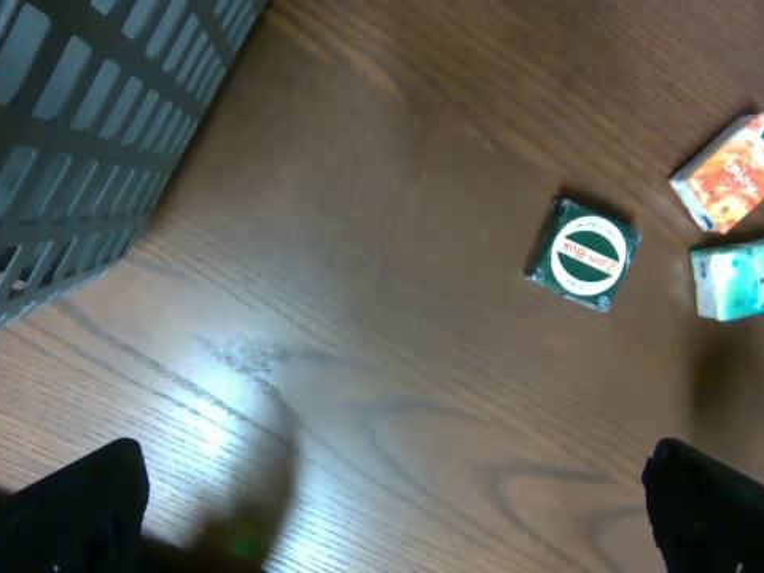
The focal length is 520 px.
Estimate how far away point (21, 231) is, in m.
0.185
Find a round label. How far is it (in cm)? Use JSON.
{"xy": [588, 247], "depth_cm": 36.2}
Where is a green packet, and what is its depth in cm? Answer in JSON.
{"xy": [750, 276], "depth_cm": 36.7}
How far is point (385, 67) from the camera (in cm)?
36.0
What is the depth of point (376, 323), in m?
0.382
